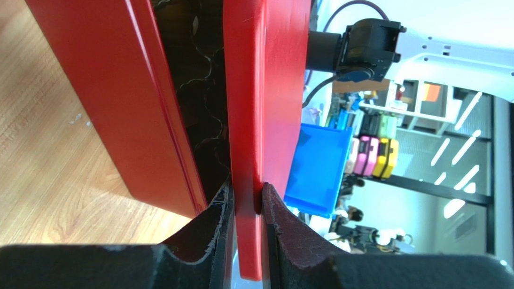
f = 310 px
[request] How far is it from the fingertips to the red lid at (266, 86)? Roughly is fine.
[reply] Roughly 6cm
